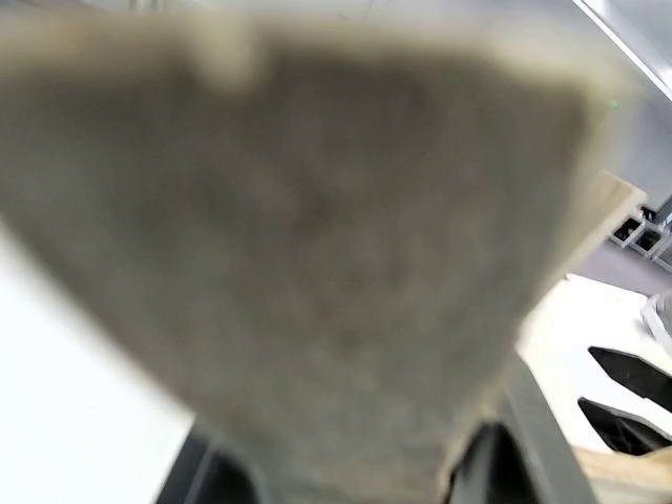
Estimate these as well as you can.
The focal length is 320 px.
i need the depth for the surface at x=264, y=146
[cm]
3.7 cm
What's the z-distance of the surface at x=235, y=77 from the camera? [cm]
3.6 cm
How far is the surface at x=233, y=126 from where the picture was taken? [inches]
1.5 in
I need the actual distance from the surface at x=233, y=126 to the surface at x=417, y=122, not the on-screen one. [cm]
2.2 cm
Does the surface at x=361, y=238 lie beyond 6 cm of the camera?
No
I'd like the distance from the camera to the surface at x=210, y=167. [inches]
1.5 in
